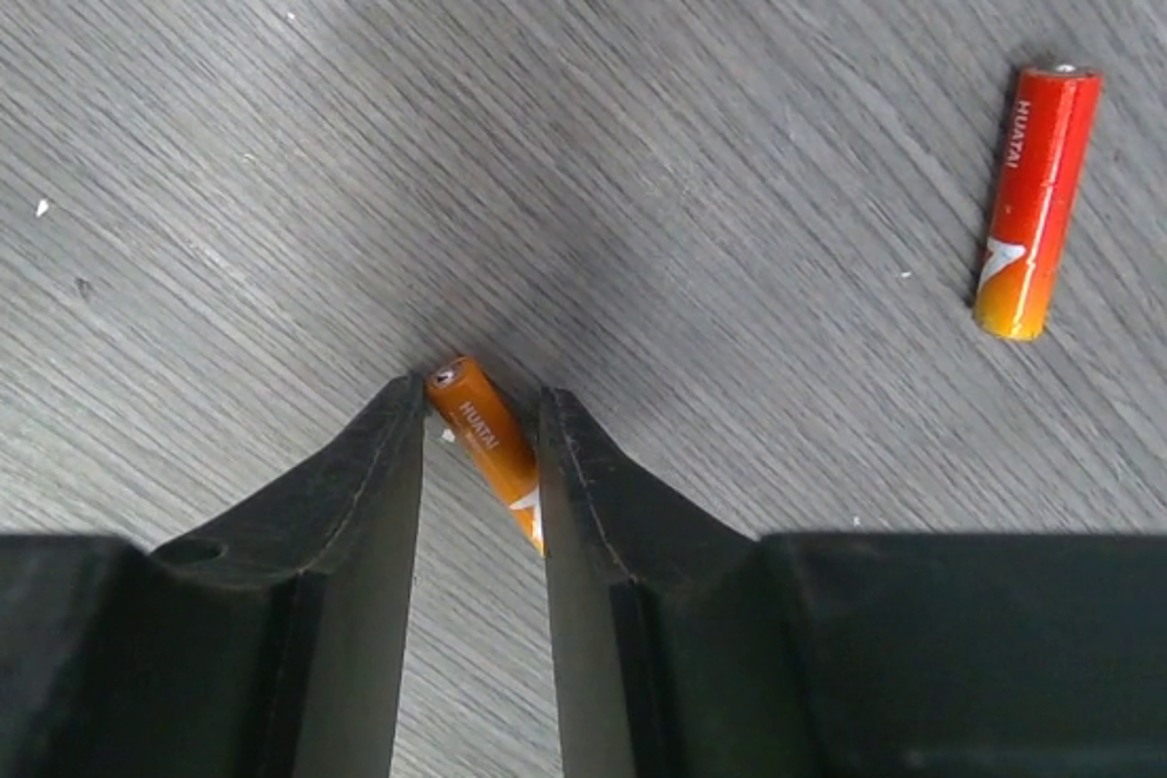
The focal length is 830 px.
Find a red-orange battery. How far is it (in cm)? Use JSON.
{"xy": [1034, 199], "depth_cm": 12.4}
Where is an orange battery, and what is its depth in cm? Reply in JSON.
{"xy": [487, 425], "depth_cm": 14.4}
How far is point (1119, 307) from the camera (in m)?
0.142
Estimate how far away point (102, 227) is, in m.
0.137
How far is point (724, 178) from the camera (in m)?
0.132
